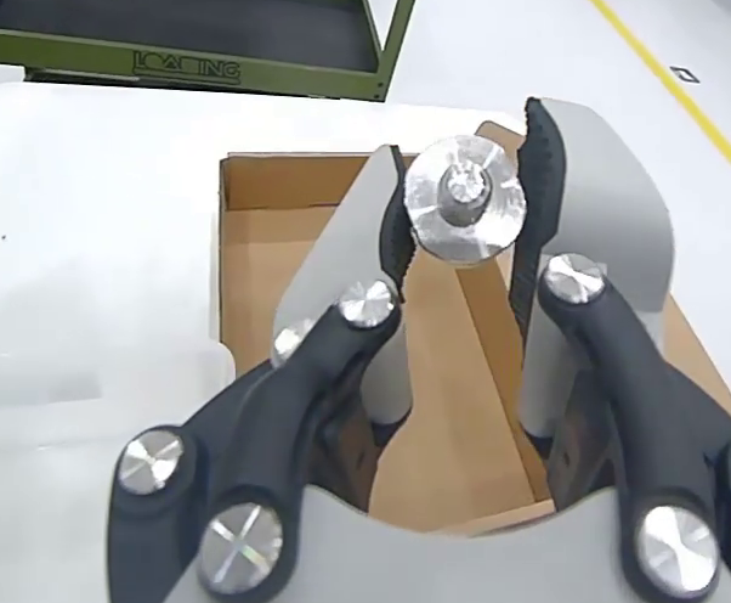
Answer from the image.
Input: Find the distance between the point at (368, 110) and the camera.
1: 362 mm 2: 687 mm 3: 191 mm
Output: 2
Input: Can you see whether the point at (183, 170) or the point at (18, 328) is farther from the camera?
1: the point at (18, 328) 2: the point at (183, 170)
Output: 2
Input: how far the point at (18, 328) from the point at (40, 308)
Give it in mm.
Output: 20 mm.
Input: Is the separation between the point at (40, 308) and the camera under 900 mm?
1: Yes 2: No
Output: 1
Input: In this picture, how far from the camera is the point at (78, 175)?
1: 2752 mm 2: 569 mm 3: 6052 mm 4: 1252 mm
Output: 2
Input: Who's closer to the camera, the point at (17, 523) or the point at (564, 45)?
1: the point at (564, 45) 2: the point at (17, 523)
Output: 2
